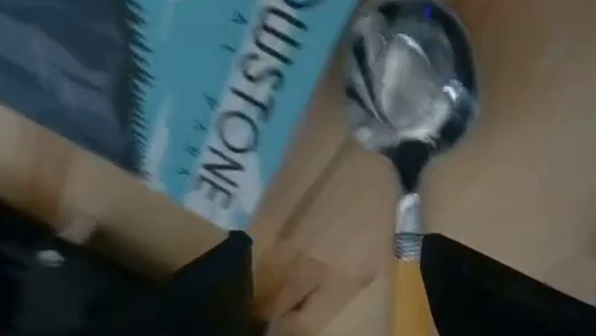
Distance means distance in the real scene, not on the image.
Prompt: Measure the straight-line distance from the spot at [78, 47] to the spot at [263, 12]. Round it.
Response: About 7 cm.

Prompt: Given the spot at [574, 87] and the spot at [67, 315], return the one closer to the camera.
Response: The spot at [574, 87].

Prompt: How far is it from the spot at [3, 30] over to the spot at [575, 222]? Round it.
Response: About 22 cm.

Prompt: Depth-wise, which is further back, the spot at [575, 222] or the spot at [263, 12]?
Response: The spot at [575, 222].

Prompt: Need depth of the spot at [3, 30] from the camera. Round it.
Response: About 16 cm.

